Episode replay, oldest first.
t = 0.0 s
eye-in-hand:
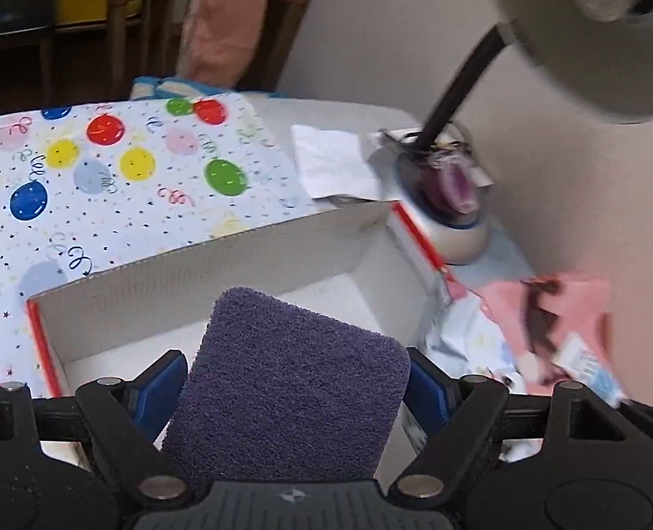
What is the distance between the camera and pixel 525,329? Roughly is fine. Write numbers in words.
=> eighteen inches
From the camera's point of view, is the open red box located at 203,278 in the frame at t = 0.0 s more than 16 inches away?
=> no
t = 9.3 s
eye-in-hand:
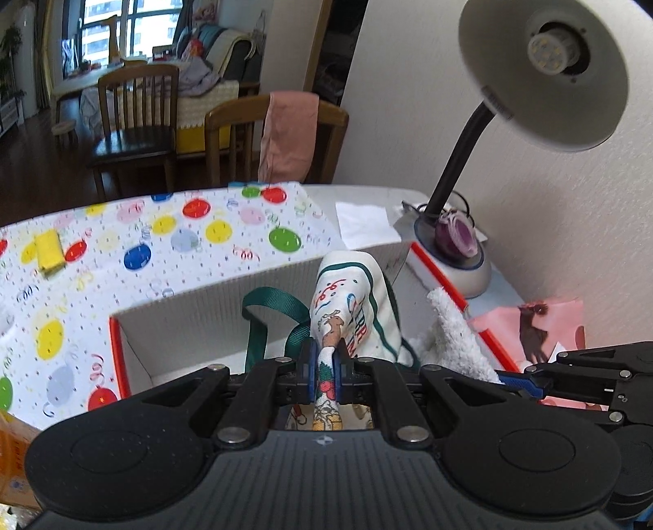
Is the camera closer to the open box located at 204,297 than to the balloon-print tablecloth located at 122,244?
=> yes
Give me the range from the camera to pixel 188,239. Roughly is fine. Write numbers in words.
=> fifteen inches
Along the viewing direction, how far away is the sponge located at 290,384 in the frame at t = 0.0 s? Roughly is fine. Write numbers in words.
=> four inches
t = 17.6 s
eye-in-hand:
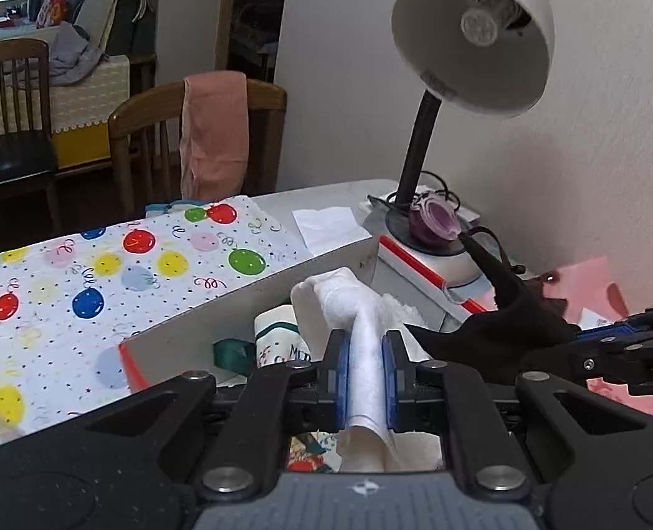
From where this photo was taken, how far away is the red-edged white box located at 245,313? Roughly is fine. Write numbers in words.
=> fifteen inches
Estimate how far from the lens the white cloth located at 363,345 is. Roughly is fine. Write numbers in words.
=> five inches
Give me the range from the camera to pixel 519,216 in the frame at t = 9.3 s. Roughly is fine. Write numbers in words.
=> eighteen inches
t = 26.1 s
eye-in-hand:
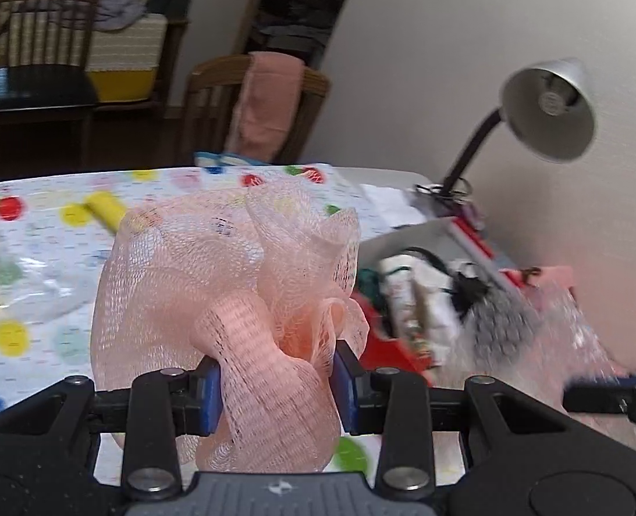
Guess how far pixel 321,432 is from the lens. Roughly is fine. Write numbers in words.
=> five inches
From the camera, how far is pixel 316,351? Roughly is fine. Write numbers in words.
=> five inches
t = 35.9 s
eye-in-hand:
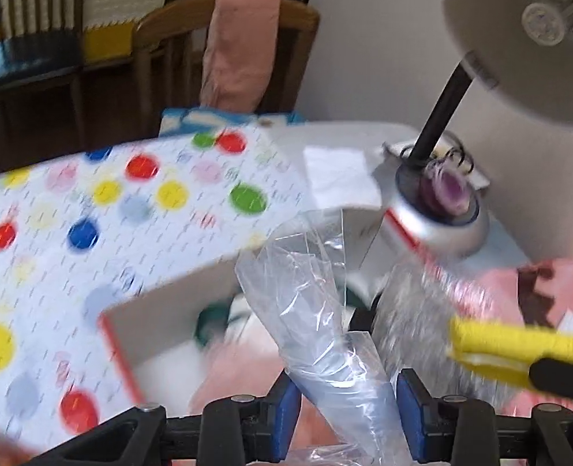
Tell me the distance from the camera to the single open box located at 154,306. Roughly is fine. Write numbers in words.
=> thirteen inches
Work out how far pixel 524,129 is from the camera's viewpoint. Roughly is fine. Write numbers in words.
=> twenty-two inches
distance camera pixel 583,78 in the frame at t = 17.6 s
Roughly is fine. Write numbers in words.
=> twenty inches
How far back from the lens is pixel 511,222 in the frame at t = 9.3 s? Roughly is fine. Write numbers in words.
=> nineteen inches
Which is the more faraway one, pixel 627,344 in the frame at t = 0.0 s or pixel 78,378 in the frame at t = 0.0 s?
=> pixel 627,344 in the frame at t = 0.0 s
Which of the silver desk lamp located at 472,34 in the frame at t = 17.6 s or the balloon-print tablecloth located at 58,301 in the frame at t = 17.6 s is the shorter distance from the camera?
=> the silver desk lamp
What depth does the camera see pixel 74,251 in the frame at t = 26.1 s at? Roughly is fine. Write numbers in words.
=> eighteen inches
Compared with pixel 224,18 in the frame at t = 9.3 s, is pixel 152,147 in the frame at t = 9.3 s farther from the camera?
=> no
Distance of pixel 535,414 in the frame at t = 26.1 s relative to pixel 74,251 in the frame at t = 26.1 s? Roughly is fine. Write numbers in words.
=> nineteen inches
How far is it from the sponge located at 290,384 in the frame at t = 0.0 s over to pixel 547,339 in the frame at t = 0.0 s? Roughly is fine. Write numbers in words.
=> seventeen inches
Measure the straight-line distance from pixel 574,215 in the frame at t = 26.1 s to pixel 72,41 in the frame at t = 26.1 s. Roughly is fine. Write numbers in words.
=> sixty-eight inches
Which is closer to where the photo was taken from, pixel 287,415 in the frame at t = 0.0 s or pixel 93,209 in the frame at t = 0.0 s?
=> pixel 287,415 in the frame at t = 0.0 s
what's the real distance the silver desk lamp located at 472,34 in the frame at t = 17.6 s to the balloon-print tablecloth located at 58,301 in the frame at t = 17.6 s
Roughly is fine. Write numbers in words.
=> twenty inches
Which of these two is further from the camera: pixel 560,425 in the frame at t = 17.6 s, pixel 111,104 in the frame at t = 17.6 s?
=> pixel 111,104 in the frame at t = 17.6 s
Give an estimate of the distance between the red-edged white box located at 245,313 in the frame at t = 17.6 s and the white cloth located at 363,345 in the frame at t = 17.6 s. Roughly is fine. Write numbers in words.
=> eleven inches
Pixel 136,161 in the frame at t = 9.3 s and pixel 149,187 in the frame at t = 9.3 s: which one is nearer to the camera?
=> pixel 136,161 in the frame at t = 9.3 s
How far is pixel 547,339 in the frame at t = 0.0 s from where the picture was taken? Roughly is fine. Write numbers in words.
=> eighteen inches
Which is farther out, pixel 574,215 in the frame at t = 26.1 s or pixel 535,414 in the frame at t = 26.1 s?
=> pixel 574,215 in the frame at t = 26.1 s
